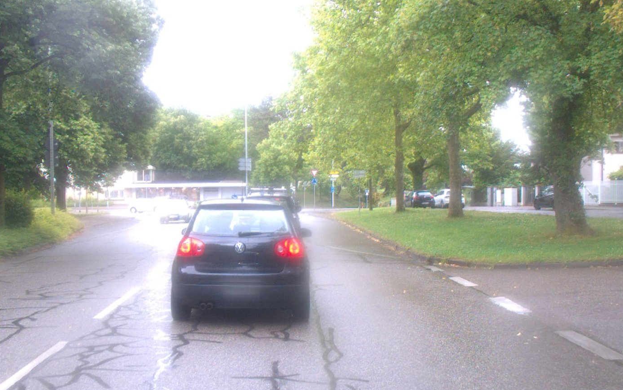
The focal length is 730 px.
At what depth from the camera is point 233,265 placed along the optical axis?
8.40 meters

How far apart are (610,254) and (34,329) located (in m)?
12.0

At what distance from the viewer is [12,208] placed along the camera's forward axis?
25.4 meters

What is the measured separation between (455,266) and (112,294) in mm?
8617

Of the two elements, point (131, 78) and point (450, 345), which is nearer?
point (450, 345)

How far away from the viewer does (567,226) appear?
19749 mm

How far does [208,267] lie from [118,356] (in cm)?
169

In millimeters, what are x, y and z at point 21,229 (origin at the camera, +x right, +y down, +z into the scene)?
(-9974, 1138, 24690)

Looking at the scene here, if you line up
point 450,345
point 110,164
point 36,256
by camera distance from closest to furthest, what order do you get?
point 450,345
point 36,256
point 110,164

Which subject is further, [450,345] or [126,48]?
[126,48]

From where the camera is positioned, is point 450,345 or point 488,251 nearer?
point 450,345

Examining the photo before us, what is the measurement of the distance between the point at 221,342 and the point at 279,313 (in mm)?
988

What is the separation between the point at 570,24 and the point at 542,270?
5331 mm

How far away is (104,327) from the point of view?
844 cm

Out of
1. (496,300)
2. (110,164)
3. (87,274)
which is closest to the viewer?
(496,300)

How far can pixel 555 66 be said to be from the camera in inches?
623

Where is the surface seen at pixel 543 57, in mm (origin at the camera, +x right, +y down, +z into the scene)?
(4909, -2781, 15659)

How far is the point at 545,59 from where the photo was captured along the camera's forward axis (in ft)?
52.2

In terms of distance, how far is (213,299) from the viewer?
8418 millimetres

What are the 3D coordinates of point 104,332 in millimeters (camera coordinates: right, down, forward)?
(-2310, 1465, 8034)

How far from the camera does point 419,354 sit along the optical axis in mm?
7208

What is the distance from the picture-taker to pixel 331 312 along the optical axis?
9733mm

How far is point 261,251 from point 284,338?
3.31ft
